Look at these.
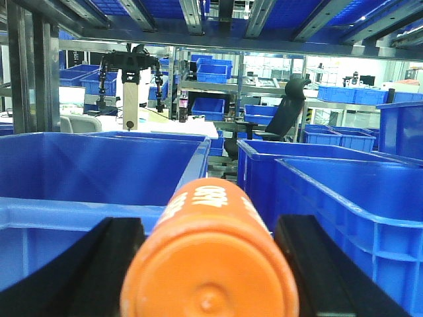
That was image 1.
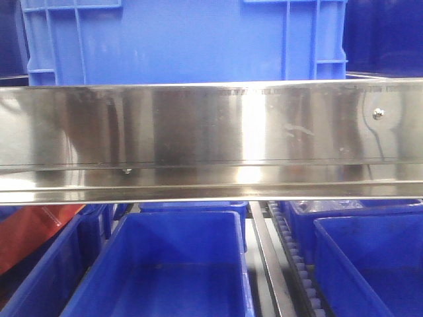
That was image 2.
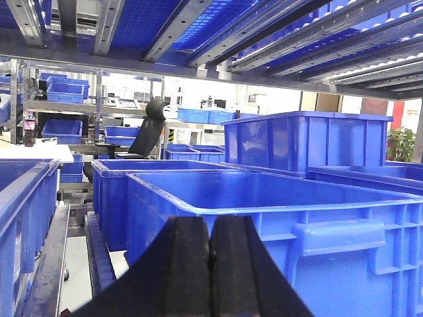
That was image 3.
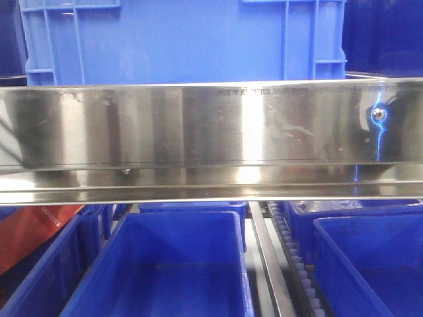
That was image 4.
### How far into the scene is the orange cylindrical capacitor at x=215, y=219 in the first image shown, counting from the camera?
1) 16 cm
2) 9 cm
2

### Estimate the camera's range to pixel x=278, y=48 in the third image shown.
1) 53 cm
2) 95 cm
2

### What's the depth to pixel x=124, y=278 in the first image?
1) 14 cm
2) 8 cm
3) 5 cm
2

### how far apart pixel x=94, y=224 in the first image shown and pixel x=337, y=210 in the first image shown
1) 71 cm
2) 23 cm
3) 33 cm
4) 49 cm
2

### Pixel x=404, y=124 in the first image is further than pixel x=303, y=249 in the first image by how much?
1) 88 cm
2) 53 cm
1

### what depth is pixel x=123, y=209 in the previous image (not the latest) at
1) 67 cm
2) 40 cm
1

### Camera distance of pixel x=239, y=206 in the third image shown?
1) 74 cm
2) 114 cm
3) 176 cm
1

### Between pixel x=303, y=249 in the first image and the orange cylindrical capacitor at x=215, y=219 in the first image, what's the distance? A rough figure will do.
3 cm

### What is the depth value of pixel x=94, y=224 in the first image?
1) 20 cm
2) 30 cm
1

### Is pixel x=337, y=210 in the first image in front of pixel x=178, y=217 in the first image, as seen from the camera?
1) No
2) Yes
1

